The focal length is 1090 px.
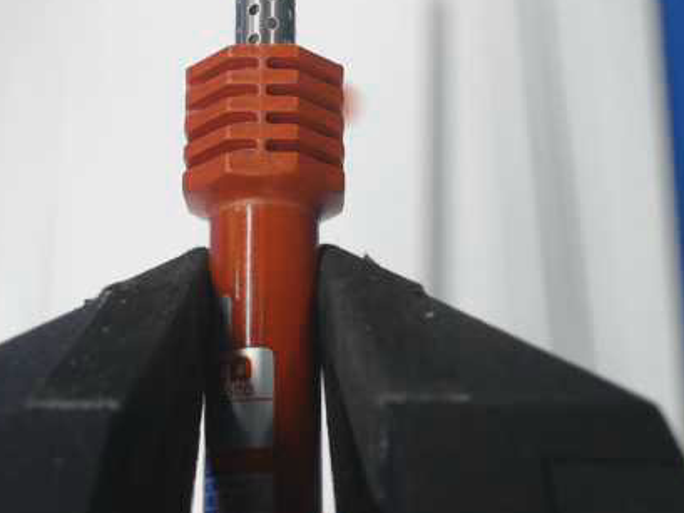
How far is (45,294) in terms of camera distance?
0.295 meters

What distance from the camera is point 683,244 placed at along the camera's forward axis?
33.7cm

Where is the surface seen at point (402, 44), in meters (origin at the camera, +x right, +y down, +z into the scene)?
(0.019, -0.066, 0.341)

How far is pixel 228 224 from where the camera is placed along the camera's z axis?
5.81 inches

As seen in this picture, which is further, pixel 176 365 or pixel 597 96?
pixel 597 96

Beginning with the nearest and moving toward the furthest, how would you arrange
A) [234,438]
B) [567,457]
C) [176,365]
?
1. [567,457]
2. [176,365]
3. [234,438]

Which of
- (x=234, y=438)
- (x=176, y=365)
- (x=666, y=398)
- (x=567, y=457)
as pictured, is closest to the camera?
(x=567, y=457)

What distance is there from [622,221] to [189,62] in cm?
13.9

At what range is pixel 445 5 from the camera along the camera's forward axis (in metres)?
0.352

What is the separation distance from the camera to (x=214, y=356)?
0.144 metres

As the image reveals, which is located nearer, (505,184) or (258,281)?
(258,281)

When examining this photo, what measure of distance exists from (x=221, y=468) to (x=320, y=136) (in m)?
0.047

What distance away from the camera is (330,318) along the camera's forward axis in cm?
13.2

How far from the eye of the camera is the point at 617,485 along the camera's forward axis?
74 mm

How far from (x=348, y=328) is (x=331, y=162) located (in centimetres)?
4.5

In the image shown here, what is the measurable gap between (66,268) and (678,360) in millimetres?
176

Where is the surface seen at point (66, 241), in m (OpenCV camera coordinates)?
(-0.077, -0.004, 0.301)

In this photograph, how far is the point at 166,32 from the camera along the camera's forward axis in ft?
1.079

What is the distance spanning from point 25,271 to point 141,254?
0.032 metres

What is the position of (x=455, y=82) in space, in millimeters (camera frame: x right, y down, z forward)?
(35, -54, 342)

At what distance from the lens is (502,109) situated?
341 millimetres

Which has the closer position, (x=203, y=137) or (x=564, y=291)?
(x=203, y=137)

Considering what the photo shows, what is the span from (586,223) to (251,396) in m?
0.211
